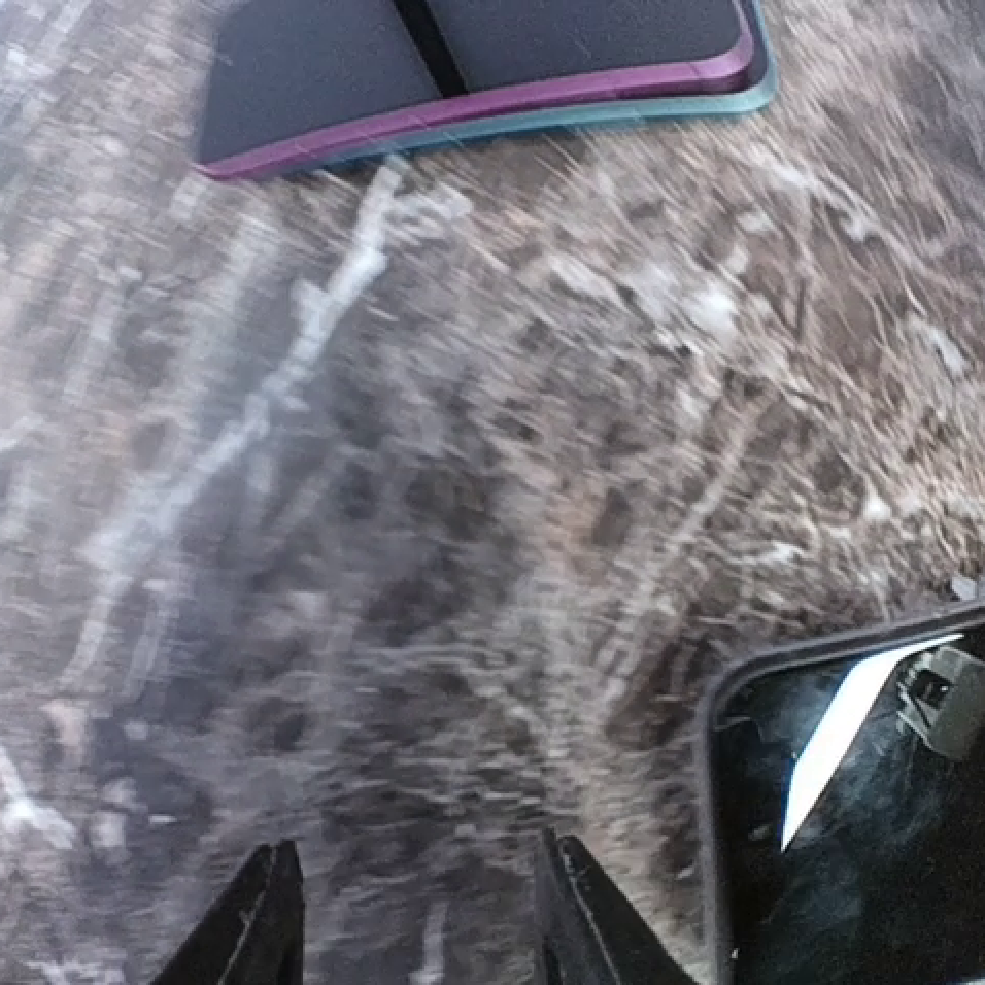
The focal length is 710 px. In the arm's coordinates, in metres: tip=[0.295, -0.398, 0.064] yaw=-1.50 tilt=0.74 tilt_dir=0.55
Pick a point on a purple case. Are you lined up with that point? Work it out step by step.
Purple case: pixel (316, 81)
Where the gripper would land if lowered straight down: (503, 808)
Gap right in the image ≈ -0.034 m
Gap up in the image ≈ 0.175 m
Image right, in the arm's axes = (cos(yaw), sin(yaw)) = (cos(-1.50), sin(-1.50)) = (0.071, -0.997)
Image up, in the arm's axes = (-sin(yaw), cos(yaw)) = (0.997, 0.071)
Move = gap right × image right + gap up × image up = -0.034 × (0.071, -0.997) + 0.175 × (0.997, 0.071) = (0.172, 0.046) m
Goal = tip + move = (0.295, -0.398) + (0.172, 0.046) = (0.467, -0.352) m
Distance to move = √(0.172² + 0.046²) = 0.178 m
Lined up (within 0.02 m)? 0.178 ≥ 0.02, so no
